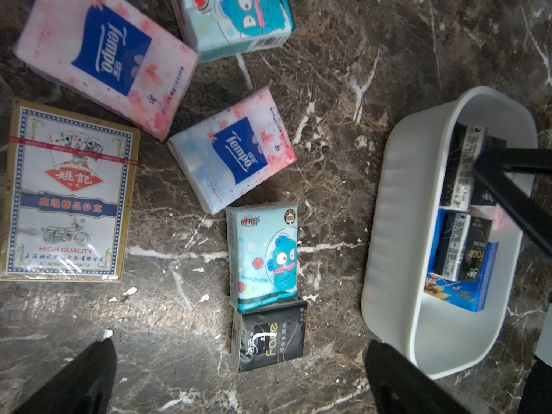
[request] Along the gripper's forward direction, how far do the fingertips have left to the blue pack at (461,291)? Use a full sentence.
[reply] Projected onto the approach axis, the distance from the fingertips to the blue pack at (461,291) comes to 14.6 centimetres.
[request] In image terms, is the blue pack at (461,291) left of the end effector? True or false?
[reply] False.
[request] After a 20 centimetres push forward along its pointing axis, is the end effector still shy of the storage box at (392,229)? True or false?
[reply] False.
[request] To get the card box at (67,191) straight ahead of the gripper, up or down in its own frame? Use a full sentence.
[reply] To aim directly at the card box at (67,191), the end effector must shift, in its own frame, up.
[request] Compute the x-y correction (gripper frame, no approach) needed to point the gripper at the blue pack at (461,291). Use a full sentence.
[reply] To center the blue pack at (461,291) on the tool axis, the gripper moves 23.9 centimetres right and 10.6 centimetres down.
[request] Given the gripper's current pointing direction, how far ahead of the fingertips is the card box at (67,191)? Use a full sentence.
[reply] The card box at (67,191) lies ahead of the gripper tips, along the gripper axis, by 6.4 centimetres.
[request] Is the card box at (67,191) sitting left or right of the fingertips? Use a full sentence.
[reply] Relative to my fingers, the card box at (67,191) is on my left.
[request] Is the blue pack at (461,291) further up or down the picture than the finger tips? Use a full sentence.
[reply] In the picture, the blue pack at (461,291) appears further up.
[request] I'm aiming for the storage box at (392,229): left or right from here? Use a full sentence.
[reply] Measured against the claw, the storage box at (392,229) lies right.
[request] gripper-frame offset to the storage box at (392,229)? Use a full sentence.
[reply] Measured from the fingertips in the gripper frame, the storage box at (392,229) lies 13.6 centimetres right, 2.7 centimetres down and 13.7 centimetres forward.
